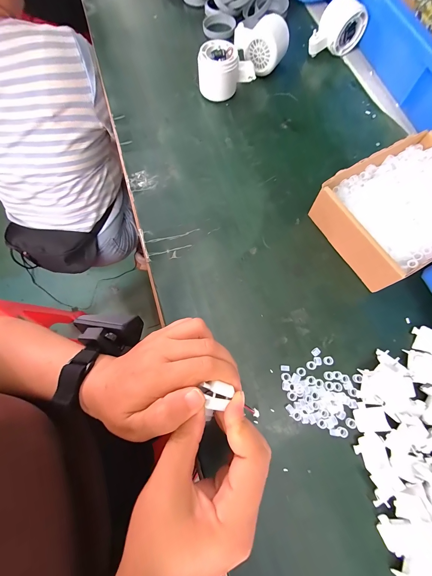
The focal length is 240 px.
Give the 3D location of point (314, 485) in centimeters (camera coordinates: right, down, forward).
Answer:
(9.3, 18.7, 22.7)

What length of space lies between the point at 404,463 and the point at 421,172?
323mm

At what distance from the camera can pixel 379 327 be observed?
27.5 centimetres

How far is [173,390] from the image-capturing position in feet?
0.577

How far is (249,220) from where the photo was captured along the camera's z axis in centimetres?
31.9

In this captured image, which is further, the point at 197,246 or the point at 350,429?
the point at 197,246

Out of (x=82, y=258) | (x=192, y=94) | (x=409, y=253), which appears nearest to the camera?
(x=409, y=253)

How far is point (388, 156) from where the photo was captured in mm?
297

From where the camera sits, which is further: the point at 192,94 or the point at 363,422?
the point at 192,94

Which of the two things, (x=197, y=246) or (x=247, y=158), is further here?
(x=247, y=158)

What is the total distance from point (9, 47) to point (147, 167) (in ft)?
1.359

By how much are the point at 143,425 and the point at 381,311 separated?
10.86 inches

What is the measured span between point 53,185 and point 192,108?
1.378 feet

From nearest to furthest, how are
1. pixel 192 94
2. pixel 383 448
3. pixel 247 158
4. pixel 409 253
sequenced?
pixel 383 448
pixel 409 253
pixel 247 158
pixel 192 94

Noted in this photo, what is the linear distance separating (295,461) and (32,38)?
0.810m

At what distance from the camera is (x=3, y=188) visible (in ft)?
2.007

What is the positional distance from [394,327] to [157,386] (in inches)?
10.50

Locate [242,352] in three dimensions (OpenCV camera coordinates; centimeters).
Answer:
(2.9, 7.1, 26.6)

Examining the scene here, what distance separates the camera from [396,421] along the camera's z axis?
23.6 cm

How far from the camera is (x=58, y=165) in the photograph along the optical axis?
57.4 centimetres

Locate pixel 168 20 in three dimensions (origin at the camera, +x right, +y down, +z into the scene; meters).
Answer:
(-0.094, -0.527, 0.474)

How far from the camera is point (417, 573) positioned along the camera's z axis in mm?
201

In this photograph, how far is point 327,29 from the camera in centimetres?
39.2
